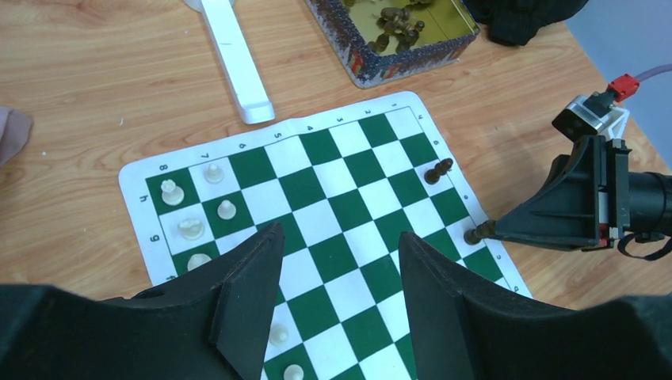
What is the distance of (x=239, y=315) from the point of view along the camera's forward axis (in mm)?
88

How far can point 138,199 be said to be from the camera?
29.5 centimetres

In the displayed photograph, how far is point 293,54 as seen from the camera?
15.59 inches

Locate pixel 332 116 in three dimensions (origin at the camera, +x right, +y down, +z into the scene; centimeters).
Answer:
(-1.1, -8.5, 38.0)

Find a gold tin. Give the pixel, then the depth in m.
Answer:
[397, 32], 0.445 m

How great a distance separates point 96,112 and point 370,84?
28.1 cm

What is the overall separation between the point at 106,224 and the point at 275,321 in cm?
16.3

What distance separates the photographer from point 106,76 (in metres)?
0.326

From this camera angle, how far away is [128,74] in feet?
1.092

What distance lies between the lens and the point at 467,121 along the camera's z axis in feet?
1.424

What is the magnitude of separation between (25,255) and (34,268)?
0.013 m

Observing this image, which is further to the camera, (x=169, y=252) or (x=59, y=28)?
(x=59, y=28)

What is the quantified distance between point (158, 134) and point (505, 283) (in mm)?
385

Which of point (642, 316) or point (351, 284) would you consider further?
point (351, 284)

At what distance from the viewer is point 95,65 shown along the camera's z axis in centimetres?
32.7

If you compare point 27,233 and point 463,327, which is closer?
point 463,327

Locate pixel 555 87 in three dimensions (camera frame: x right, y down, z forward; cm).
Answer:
(32.1, -15.9, 50.8)

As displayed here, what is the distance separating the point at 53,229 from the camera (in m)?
0.271
